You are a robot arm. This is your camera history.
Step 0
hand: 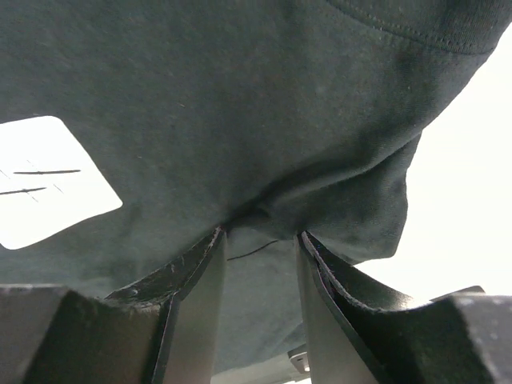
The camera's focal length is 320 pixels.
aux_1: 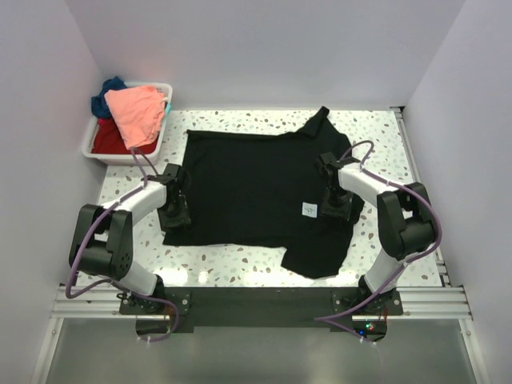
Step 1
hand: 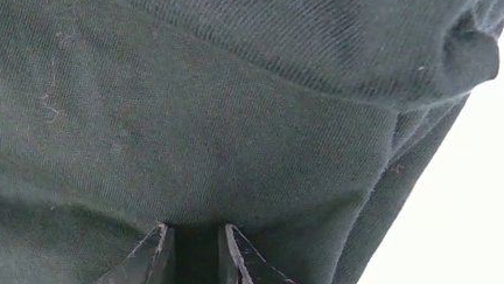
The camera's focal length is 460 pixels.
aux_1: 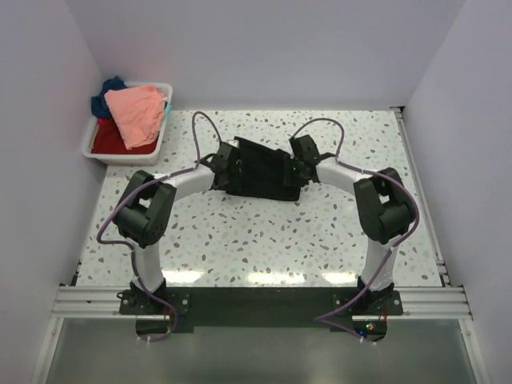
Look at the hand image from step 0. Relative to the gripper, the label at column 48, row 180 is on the left.
